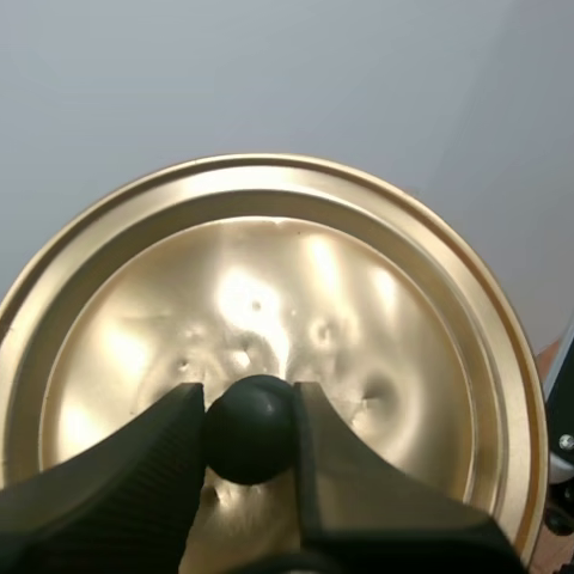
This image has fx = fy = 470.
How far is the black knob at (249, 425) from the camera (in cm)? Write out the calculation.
Real size: about 2.7 cm
Endpoints: (249, 377), (249, 484)
Size in pixels = 484 - 377 = 107 px
Depth = focal length * real size / size in pixels = 470 * 2.7 / 107 = 11.9 cm
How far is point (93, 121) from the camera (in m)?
0.32
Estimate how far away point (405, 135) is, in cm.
43.1
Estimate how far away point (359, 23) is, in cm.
37.6
